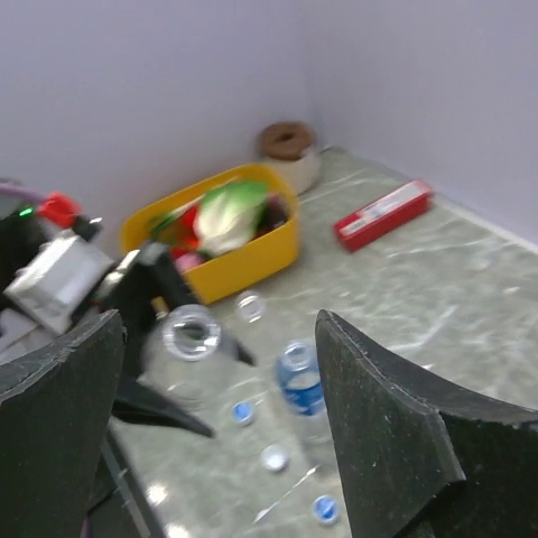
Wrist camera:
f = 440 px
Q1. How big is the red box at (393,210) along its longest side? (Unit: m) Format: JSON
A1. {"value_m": 0.19}

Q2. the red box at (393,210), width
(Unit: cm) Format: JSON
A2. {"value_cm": 6}

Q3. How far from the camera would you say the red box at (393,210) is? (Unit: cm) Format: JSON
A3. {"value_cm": 79}

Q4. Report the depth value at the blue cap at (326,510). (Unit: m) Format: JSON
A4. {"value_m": 0.54}

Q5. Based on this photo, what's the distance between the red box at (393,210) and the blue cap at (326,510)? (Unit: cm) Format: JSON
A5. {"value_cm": 51}

